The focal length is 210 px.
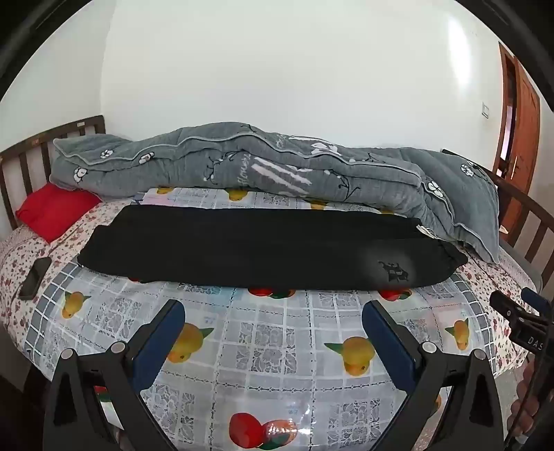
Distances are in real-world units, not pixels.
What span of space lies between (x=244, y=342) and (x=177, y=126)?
0.944 metres

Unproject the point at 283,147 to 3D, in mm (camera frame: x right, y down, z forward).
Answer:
(30, -297, 630)

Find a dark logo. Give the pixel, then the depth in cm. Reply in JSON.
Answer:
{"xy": [392, 270], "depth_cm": 39.1}

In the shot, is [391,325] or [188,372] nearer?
[391,325]

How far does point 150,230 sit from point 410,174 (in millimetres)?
755

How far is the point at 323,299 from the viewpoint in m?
0.346

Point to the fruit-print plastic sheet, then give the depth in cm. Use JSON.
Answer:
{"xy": [262, 343], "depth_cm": 27.0}

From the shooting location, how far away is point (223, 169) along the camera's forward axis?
2.030ft

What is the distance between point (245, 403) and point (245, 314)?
0.448 ft

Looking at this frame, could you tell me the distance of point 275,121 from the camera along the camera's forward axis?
0.795 metres

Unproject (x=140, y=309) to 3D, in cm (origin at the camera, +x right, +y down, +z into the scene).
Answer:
(-21.6, 11.1, 28.4)

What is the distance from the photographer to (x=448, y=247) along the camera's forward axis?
1.429 ft

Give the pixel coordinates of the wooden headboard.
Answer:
(25, 173)

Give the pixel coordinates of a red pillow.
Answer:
(56, 207)

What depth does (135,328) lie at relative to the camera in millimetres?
256

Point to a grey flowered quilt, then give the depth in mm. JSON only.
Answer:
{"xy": [277, 166], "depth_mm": 596}

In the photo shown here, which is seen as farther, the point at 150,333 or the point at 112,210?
the point at 112,210

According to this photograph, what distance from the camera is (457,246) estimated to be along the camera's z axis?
1.817 ft

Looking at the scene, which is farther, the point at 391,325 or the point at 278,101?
the point at 278,101

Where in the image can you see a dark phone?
(35, 277)

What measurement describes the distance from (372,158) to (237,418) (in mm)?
754

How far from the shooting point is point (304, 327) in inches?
11.66

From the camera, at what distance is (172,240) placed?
1.323 feet
